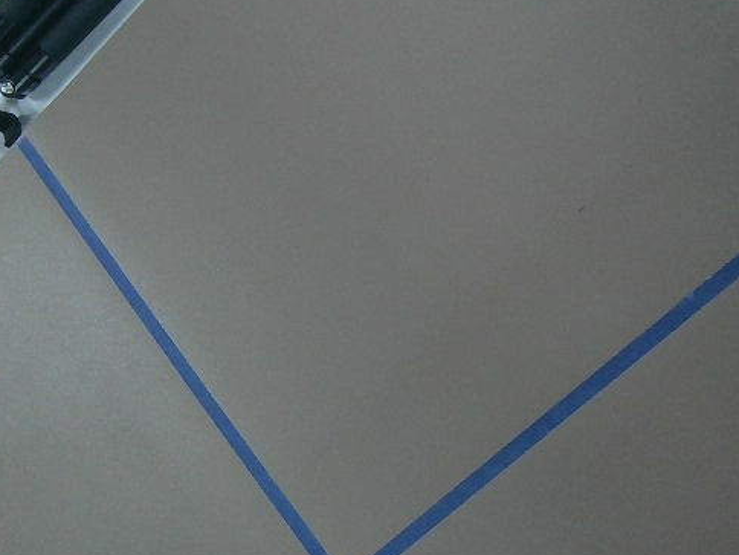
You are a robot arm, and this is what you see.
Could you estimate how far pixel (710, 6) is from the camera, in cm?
About 39.5 centimeters.

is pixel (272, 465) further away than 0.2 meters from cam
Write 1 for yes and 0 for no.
1

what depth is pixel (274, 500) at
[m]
About 0.448 meters.

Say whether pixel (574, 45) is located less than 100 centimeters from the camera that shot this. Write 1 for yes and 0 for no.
1

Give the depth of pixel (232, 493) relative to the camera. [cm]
About 45.6 centimeters.

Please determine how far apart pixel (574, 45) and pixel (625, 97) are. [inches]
About 1.7 inches.

